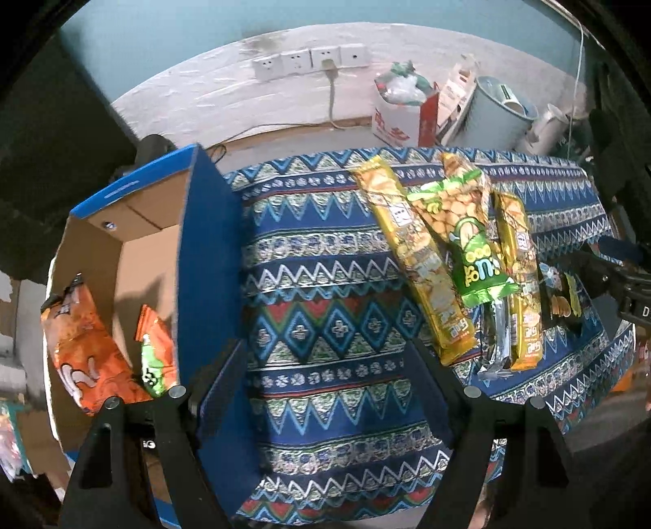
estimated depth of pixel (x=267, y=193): 267mm
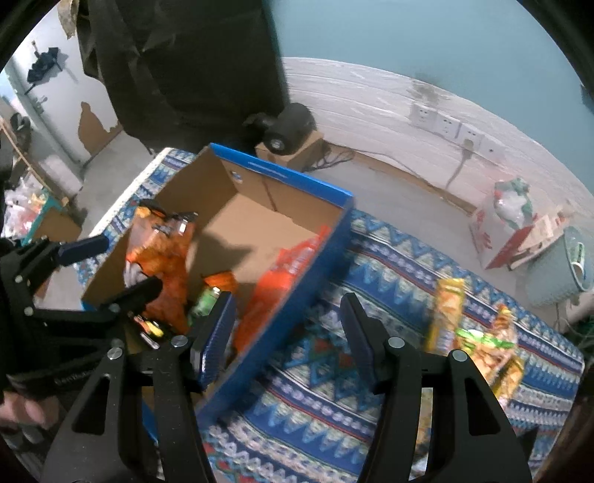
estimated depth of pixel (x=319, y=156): 925mm
